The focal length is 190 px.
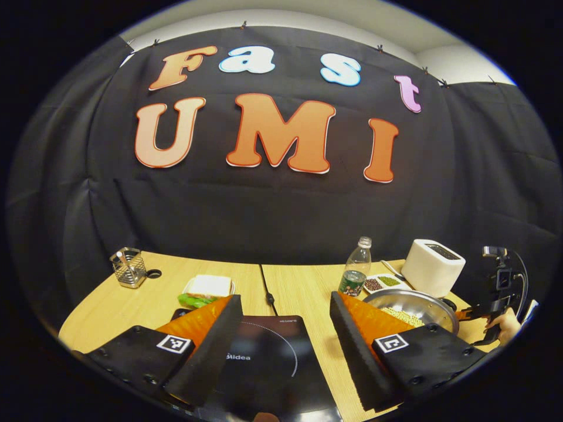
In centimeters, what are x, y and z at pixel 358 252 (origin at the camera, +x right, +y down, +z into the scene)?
(17.6, 10.8, 40.0)

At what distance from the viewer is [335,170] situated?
2.141ft

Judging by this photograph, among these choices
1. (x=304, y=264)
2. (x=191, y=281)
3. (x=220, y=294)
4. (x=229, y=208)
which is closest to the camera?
(x=220, y=294)

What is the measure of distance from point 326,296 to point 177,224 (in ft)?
1.92

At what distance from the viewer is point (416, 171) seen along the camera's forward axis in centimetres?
69.8

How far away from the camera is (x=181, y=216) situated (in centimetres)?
63.0

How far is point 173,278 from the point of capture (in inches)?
19.08

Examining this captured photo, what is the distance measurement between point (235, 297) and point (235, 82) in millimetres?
728

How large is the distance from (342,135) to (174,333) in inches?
28.57

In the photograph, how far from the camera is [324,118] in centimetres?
58.4

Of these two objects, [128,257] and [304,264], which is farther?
[304,264]

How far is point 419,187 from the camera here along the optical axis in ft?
2.37

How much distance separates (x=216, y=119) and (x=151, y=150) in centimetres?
27.0

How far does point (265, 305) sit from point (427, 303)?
17.08 inches

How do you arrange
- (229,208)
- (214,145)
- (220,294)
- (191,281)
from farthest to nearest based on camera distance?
(229,208)
(214,145)
(191,281)
(220,294)

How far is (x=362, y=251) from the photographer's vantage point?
0.40 meters

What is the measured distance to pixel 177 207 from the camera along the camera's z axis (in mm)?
618

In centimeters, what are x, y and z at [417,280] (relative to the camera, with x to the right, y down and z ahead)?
(46.2, 26.6, 47.7)

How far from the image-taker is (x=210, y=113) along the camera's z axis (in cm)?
53.4

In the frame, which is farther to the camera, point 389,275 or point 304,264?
point 304,264

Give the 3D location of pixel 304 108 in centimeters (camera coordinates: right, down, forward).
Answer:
(7.7, -40.4, 56.6)

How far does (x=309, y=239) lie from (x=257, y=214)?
0.23 m

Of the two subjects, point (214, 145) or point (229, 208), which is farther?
point (229, 208)
